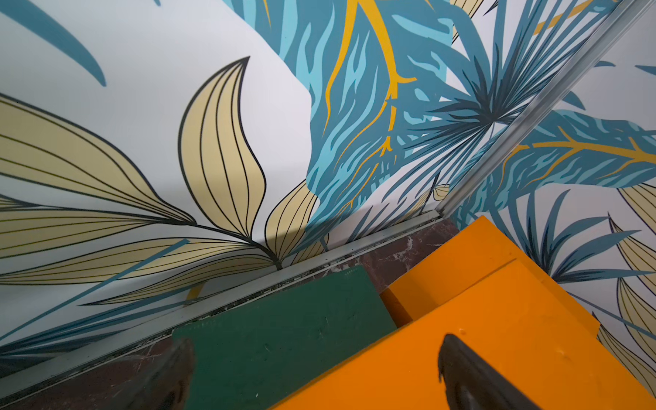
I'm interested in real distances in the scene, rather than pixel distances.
Input: How far do you reckon the spot at (36, 191) is from the spot at (276, 219)? Roughly is fine. Reply in plain English.
Output: They're about 0.23 m apart.
Input: Looking at this photo, what's the depth of the spot at (96, 166)? Roughly is fine. Reply in plain English.
Output: 0.18 m or so.
Input: Tell me how far it is between the spot at (508, 166) and the spot at (187, 59). Roughly is fine. Reply in plain English.
Output: That's roughly 0.70 m.
Input: Let me know the depth of the spot at (508, 166). Roughly is fine. Reply in plain English.
Output: 0.62 m or so.
Input: Do you think the spot at (48, 112) or the spot at (276, 219) is closer to the camera? Reply in plain English.
Output: Going with the spot at (48, 112).
Input: how far is the spot at (138, 45) from the spot at (48, 112) in real life
Roughly is fine. Reply in plain English.
Output: About 0.07 m.
Input: Depth reading at the spot at (187, 59)? Roughly is fine. Reply in plain English.
Output: Roughly 0.16 m.
Input: Please tell me the depth of the spot at (36, 191) as seen from the camera. Roughly is fine. Reply in plain English.
Output: Around 0.17 m.
